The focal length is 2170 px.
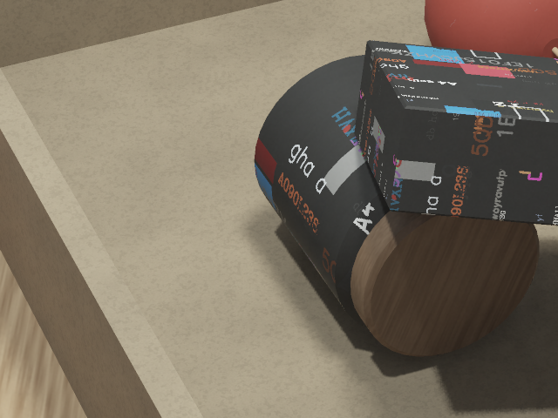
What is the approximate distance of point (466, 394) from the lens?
78.3cm

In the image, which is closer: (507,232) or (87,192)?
(507,232)

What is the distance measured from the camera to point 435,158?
0.698m

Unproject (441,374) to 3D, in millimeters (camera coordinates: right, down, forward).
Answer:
(59, 61, 792)

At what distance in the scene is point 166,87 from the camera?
946 mm

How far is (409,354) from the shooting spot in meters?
0.788

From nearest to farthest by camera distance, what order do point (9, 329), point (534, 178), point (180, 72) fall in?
point (534, 178) < point (9, 329) < point (180, 72)

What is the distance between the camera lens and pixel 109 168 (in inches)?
35.38

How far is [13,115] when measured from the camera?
80.4cm

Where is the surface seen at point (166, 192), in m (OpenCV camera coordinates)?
(-0.046, -0.007, 0.885)

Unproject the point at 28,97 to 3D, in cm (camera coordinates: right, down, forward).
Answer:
(-10.9, -4.9, 94.2)

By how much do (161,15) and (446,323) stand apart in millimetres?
260

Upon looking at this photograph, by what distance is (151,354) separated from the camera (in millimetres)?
694

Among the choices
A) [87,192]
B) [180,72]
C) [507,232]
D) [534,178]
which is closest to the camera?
[534,178]

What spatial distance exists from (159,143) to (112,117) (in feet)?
0.093

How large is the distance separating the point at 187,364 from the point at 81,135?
157 millimetres

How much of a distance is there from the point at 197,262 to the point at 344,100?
0.310ft

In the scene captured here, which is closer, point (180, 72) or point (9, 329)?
point (9, 329)

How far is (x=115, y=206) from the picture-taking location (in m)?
0.877

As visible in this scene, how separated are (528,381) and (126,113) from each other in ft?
0.774

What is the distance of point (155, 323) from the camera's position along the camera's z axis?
0.818 metres

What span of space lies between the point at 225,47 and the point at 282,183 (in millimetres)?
174
